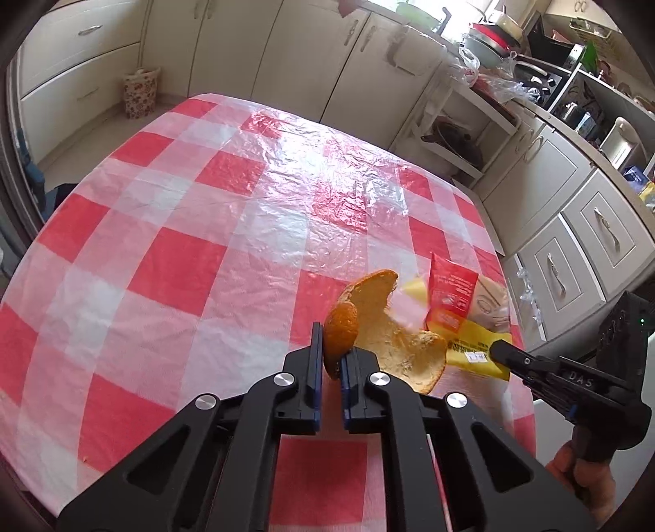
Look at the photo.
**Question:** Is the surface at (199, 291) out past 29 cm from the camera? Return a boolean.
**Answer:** False

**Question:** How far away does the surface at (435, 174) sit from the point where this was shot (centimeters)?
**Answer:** Depth: 101.0 cm.

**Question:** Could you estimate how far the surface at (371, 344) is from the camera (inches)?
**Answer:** About 5.0 in from the camera.

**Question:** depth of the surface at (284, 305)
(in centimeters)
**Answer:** About 15.9 cm.

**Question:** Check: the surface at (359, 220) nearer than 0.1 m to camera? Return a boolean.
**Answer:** False

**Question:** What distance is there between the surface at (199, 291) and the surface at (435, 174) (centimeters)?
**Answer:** Looks like 112.4 cm.

